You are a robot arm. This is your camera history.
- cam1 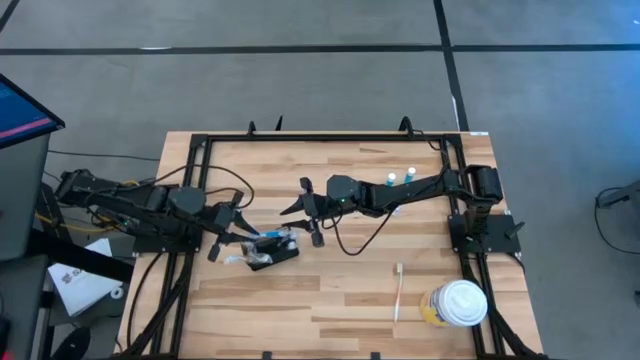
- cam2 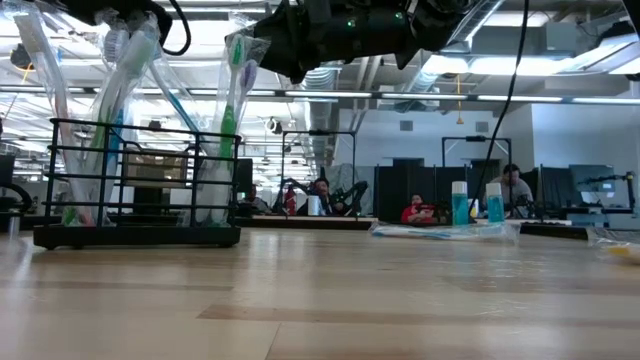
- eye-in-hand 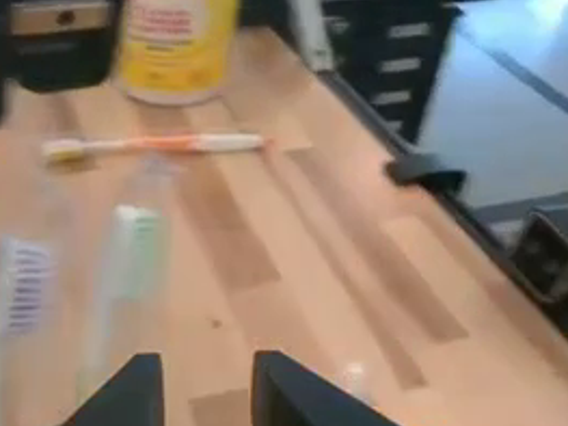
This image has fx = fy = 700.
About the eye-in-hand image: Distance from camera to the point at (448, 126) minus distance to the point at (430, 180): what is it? It's 1783 millimetres farther away.
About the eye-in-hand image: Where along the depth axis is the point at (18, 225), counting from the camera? That's 466 millimetres.
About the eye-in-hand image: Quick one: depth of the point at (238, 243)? The camera is 481 millimetres from the point at (238, 243).
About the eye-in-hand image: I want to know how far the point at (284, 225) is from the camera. Close to 503 millimetres.
